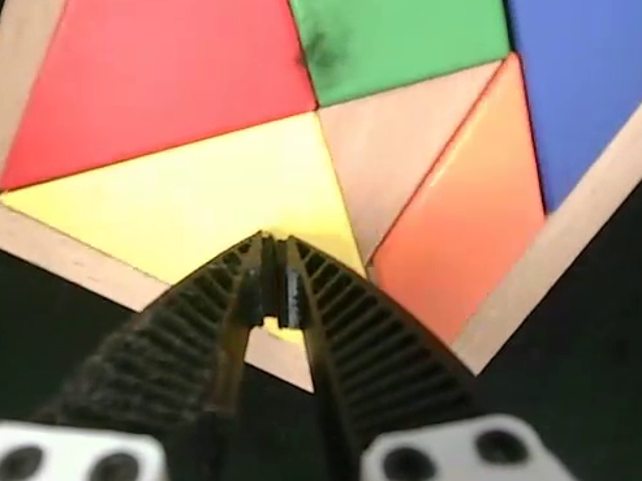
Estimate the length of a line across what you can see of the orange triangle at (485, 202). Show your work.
Physical size ≈ 2.8 cm
Endpoints: (432, 166), (536, 237)
Size in pixels = √((536 - 432)² + (237 - 166)²) = 126 px
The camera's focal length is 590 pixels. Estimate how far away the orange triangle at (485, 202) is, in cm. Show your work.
Distance from the camera = focal length · physical size / size in pixels = 590 · 2.8 / 126 = 13.1 cm
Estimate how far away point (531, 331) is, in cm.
13.9
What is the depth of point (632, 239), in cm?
12.9
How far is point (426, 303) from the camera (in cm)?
13.5
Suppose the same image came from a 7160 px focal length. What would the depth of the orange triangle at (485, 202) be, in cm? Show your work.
Distance from the camera = focal length · physical size / size in pixels = 7160 · 2.8 / 126 = 159.1 cm
